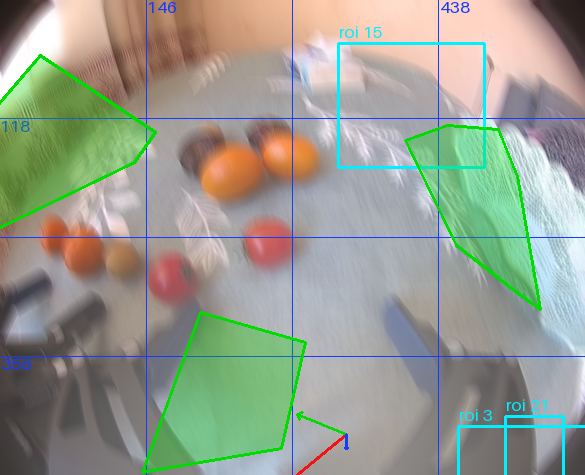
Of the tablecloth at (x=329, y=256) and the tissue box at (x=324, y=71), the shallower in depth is the tablecloth.
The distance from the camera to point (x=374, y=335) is 99 millimetres.
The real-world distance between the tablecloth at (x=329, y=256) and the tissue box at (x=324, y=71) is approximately 276 millimetres.
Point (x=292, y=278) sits 121 millimetres from the camera.
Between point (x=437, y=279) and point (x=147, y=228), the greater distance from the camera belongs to point (x=147, y=228).
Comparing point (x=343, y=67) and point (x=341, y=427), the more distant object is point (x=343, y=67).
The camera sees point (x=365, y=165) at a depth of 172 millimetres.
